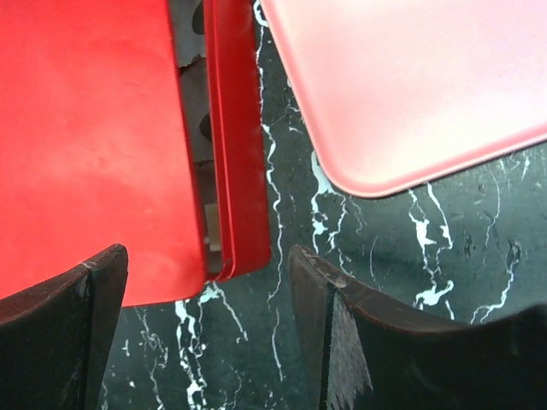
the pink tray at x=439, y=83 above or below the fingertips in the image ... above
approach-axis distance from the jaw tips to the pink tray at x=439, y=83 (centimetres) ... 11.5
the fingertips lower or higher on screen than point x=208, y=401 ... higher
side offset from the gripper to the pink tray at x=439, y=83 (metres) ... right 0.138
